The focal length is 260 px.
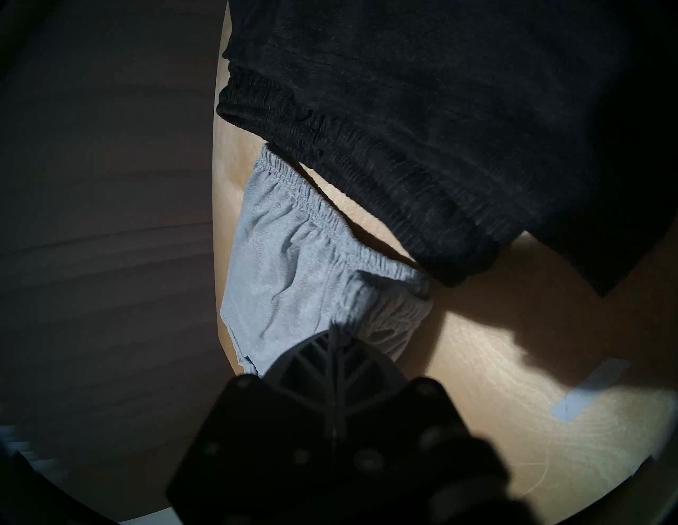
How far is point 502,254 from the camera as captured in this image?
110 mm

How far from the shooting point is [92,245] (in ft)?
2.48

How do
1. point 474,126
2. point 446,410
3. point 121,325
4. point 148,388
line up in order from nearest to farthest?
1. point 446,410
2. point 474,126
3. point 121,325
4. point 148,388

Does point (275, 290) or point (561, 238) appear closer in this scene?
point (561, 238)

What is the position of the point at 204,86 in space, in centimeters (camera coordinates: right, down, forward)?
(-41.1, -55.1, 72.6)

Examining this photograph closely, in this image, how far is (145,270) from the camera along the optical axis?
92.8cm

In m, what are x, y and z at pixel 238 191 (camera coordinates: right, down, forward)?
(-0.130, -0.093, 0.337)

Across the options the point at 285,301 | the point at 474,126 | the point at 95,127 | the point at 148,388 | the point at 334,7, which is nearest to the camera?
the point at 474,126

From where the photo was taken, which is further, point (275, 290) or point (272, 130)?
point (275, 290)

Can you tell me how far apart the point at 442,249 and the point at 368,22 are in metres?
0.11

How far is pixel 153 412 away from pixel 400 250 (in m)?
1.89

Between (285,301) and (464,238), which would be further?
(285,301)

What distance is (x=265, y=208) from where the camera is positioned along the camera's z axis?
0.24m

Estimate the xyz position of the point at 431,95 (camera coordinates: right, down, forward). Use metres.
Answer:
(0.040, -0.069, 0.100)

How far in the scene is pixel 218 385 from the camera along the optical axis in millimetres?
1594

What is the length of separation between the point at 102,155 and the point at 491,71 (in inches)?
38.58

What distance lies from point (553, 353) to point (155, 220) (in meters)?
1.08

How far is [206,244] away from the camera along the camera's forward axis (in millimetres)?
1036

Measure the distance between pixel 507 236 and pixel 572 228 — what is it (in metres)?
0.02

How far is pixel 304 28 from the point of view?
0.12m

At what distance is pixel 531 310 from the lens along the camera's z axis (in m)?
0.10

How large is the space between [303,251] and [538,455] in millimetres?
205

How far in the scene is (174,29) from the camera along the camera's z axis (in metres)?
0.57
